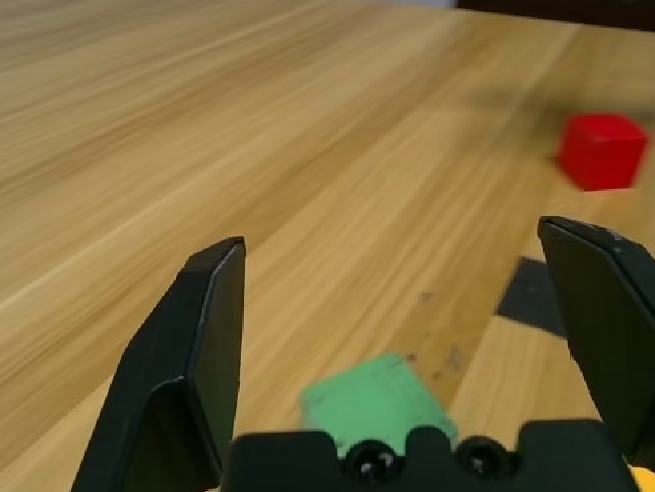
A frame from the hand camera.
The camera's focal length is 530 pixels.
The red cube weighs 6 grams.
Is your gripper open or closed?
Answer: Open
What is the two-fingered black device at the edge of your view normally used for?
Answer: Gripping and picking up objects
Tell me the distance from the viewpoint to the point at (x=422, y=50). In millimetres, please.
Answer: roughly 592 mm
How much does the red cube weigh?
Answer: 6 grams
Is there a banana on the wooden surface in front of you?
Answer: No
